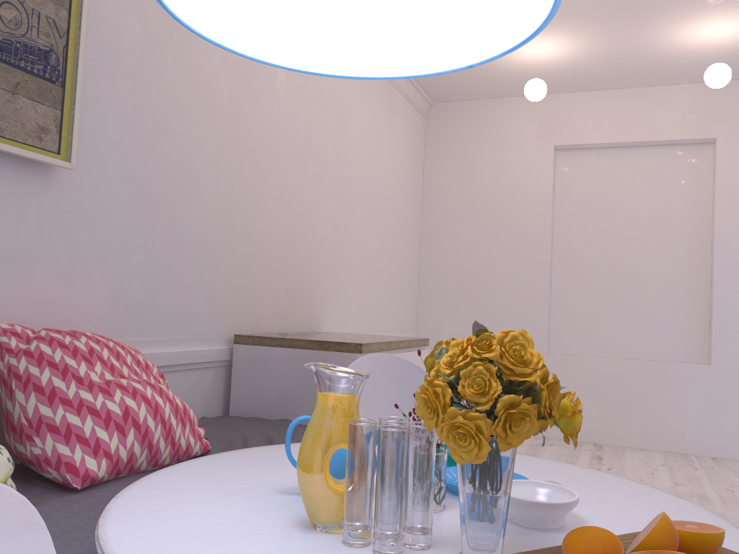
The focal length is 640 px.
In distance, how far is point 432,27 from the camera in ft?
3.69

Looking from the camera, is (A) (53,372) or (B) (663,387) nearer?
(A) (53,372)

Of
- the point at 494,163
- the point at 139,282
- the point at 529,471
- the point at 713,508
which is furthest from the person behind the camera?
the point at 494,163

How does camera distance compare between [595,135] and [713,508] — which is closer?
[713,508]

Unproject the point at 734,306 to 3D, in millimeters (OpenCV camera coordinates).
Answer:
(2793, 229, 4900)

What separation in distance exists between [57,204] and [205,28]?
4.40 feet

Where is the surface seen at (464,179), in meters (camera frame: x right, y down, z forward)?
(0.85, -0.87, 5.75)

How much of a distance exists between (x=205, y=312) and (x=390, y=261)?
2440mm

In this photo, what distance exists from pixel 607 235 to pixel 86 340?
4.54 metres

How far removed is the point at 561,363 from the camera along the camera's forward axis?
5.34 meters

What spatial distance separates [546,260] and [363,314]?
179 cm

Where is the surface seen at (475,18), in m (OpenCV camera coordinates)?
(0.18, -0.43, 1.07)

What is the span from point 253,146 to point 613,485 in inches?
94.3

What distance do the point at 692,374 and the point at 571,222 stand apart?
154 centimetres

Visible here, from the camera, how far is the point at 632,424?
5106mm

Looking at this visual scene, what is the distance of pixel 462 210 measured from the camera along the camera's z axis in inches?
226

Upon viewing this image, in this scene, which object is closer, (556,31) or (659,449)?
(556,31)

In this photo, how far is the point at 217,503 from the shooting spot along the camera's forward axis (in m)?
1.14

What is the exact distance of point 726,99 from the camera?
5.01 meters

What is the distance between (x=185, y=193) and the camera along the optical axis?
2721mm

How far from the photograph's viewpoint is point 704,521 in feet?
3.86

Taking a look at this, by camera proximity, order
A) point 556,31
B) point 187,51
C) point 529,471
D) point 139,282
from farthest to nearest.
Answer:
point 556,31, point 187,51, point 139,282, point 529,471

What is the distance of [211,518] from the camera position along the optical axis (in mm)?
1061
